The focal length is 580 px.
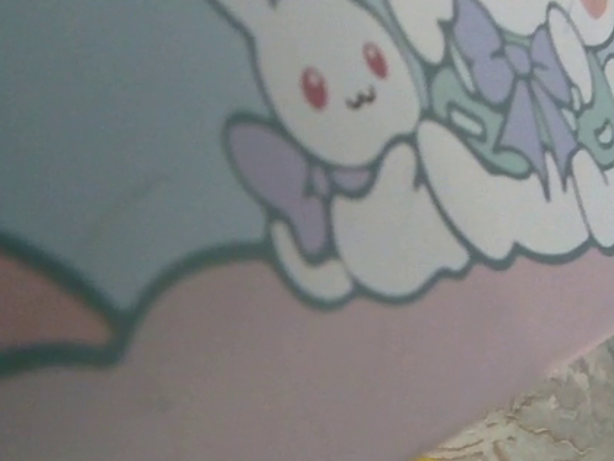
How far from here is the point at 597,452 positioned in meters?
0.215

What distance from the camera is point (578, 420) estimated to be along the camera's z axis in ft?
0.684

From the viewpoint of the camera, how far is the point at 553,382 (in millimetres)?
201

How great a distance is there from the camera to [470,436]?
0.529 feet

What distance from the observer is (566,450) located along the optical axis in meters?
0.199

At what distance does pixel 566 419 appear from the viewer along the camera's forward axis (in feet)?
0.664
